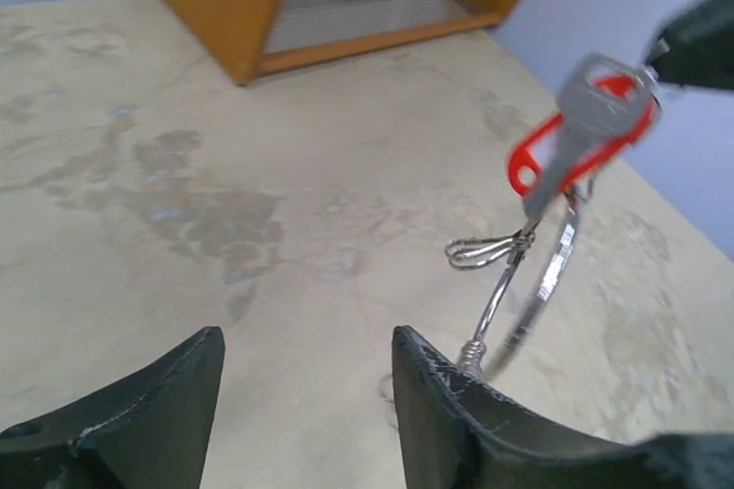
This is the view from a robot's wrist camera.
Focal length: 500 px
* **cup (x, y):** Not in this picture.
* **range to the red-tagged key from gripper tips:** 10.7 centimetres.
